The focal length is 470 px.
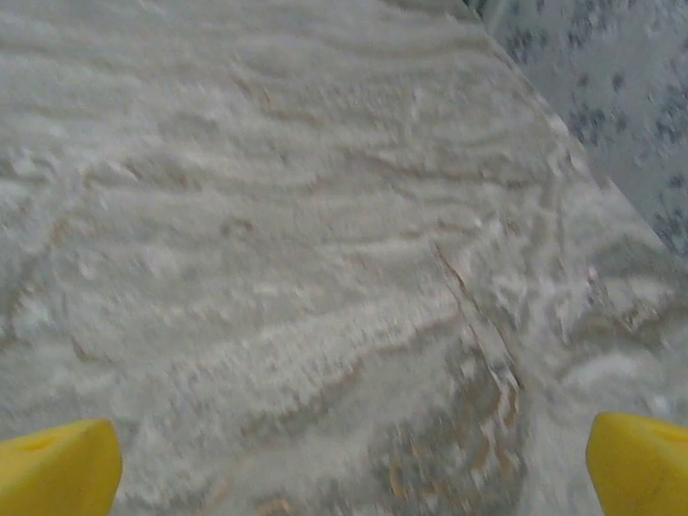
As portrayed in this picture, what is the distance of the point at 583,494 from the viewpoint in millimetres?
167

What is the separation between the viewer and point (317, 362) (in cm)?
18.6

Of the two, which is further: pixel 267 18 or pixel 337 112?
pixel 267 18

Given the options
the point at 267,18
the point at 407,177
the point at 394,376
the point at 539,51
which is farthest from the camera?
the point at 539,51

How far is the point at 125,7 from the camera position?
313mm

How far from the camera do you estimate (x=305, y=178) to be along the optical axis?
247mm

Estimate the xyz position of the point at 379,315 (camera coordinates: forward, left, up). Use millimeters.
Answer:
(204, -15, -25)

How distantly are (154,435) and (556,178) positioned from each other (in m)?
0.24

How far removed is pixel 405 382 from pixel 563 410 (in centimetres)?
6.5

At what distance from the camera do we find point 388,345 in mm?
195

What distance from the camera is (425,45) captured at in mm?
347

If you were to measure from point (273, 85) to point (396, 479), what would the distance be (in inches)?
9.06

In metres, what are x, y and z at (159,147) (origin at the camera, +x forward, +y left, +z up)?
(0.245, 0.095, 0.057)

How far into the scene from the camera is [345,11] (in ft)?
1.17

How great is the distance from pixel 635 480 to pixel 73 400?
0.17 metres

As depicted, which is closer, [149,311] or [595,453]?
[595,453]

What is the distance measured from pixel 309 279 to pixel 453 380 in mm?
75

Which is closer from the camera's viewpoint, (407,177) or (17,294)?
(17,294)

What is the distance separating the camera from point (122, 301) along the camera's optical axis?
19.0 centimetres

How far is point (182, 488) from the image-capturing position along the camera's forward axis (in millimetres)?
153

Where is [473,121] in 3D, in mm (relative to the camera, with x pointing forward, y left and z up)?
(297, -82, 86)

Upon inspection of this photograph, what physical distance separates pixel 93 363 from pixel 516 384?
0.536 feet

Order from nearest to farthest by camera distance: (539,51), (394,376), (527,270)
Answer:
(394,376), (527,270), (539,51)
